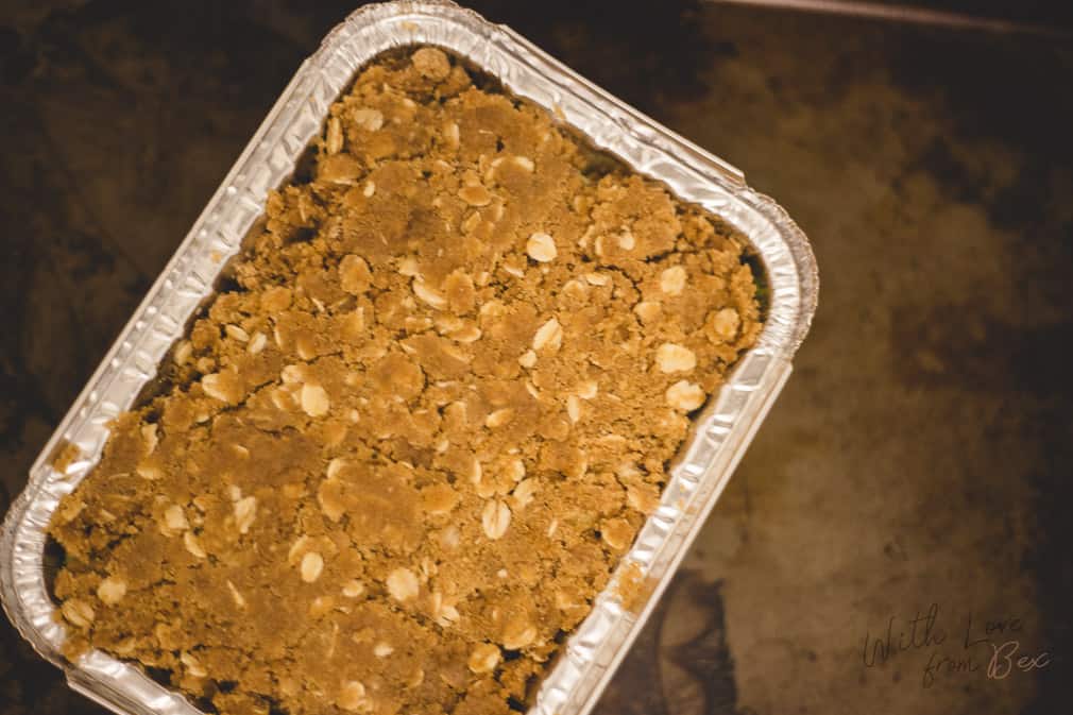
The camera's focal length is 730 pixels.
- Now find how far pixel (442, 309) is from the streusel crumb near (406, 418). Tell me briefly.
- About 2.6 cm apart.
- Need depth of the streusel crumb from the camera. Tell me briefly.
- The camera is 16.9 cm from the streusel crumb.
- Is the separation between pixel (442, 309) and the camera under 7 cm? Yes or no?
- No
